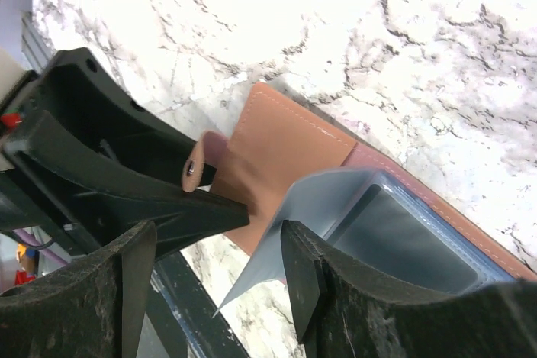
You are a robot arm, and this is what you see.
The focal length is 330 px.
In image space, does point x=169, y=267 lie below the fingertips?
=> Yes
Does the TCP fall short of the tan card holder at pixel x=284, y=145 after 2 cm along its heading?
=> Yes
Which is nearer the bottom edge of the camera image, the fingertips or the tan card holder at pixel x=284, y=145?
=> The fingertips
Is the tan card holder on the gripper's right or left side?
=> right
